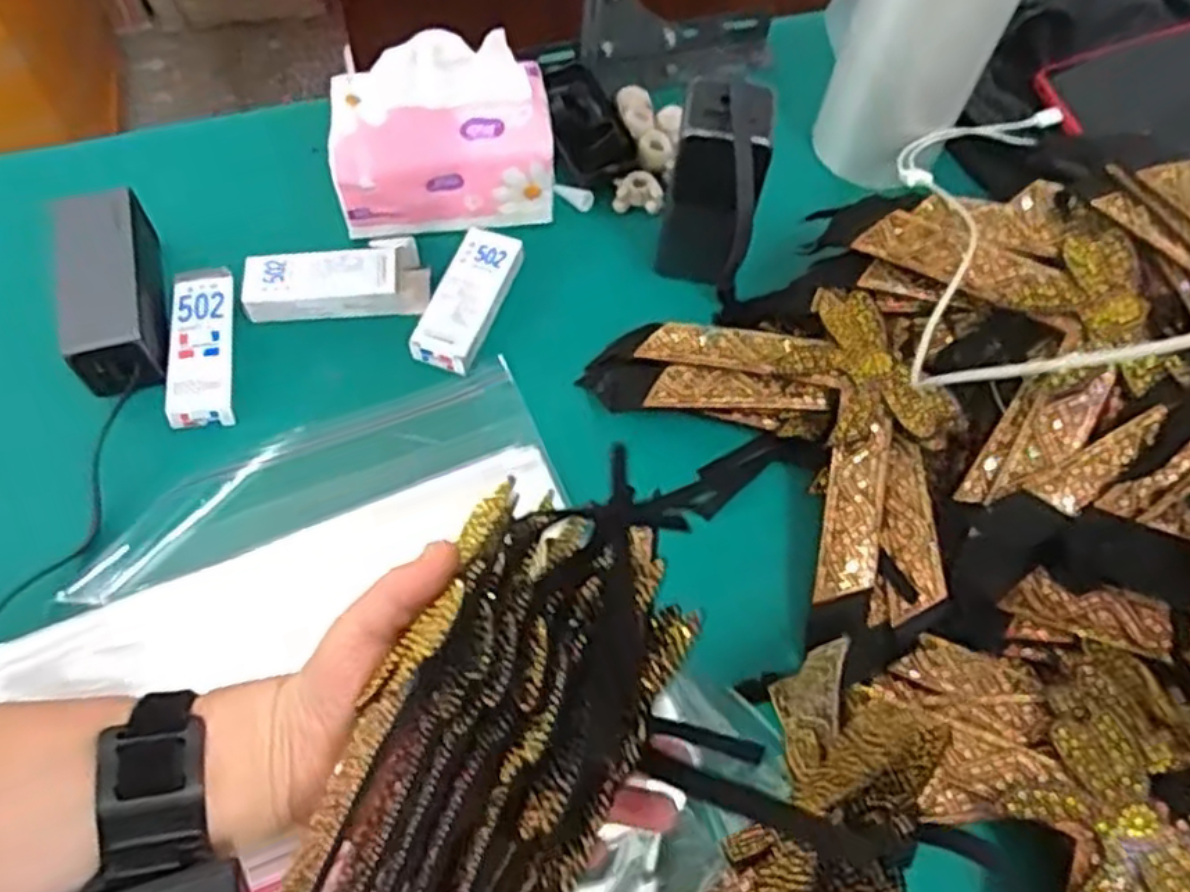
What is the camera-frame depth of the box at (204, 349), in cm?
56.5
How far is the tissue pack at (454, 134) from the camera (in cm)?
60.0
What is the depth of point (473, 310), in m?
0.572
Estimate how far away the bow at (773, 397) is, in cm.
51.5
